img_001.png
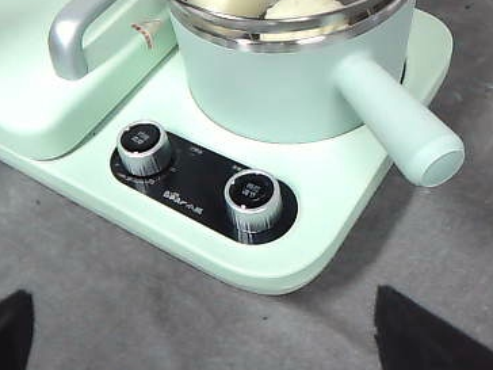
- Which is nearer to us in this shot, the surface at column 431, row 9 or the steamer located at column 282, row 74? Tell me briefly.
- Going with the steamer located at column 282, row 74.
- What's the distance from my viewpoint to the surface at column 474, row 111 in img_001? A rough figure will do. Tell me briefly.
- Roughly 47 cm from the viewpoint.
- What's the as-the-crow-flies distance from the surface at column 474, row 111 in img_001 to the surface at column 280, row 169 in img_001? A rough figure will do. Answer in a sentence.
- It's about 18 cm.
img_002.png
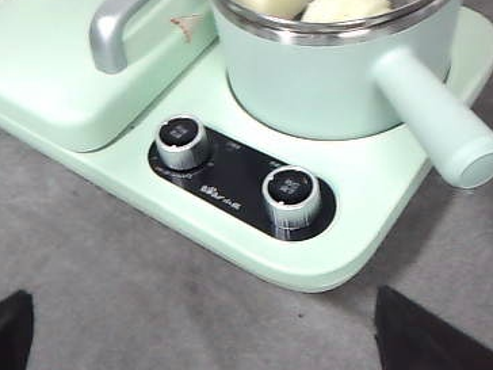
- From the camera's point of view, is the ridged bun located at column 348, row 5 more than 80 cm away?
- nope
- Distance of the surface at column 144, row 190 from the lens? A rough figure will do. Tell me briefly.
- Looks like 39 cm.
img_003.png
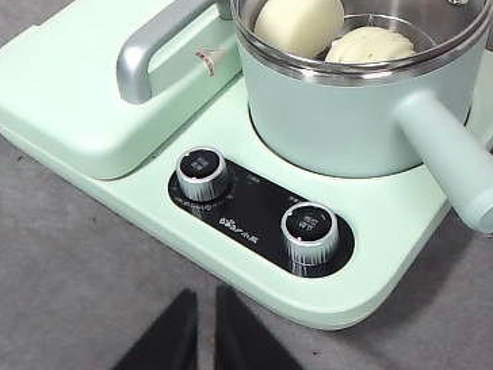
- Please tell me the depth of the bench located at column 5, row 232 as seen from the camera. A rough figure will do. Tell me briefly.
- Roughly 47 cm from the viewpoint.
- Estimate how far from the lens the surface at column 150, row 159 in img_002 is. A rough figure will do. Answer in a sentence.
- The surface at column 150, row 159 in img_002 sits about 40 cm away.
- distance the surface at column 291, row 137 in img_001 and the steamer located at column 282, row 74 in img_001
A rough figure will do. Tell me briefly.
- Approximately 6 cm.
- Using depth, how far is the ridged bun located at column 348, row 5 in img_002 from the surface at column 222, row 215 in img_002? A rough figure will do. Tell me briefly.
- Best guess: 15 cm.
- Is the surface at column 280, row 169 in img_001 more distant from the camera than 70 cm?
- nope
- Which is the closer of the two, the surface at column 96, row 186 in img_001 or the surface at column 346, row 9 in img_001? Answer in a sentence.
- Pretty sure it's the surface at column 346, row 9 in img_001.
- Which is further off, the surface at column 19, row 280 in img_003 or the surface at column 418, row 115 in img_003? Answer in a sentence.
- The surface at column 19, row 280 in img_003 is more distant.
